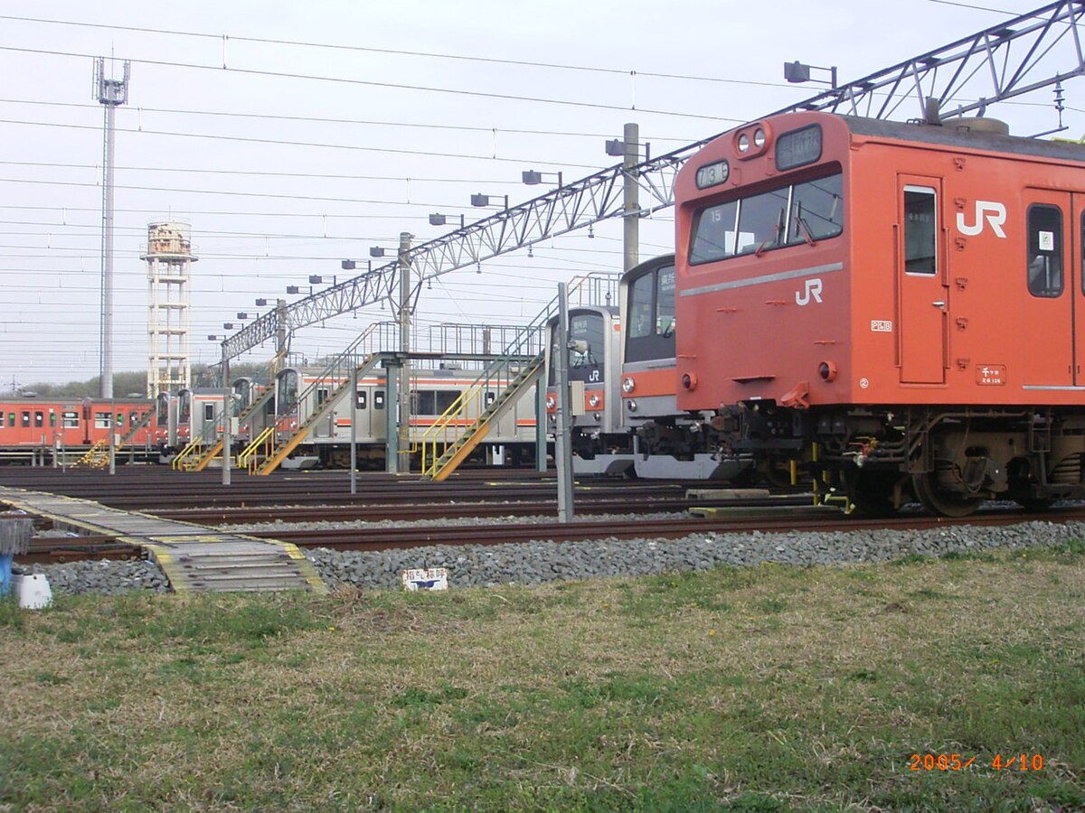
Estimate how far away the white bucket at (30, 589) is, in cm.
707.4
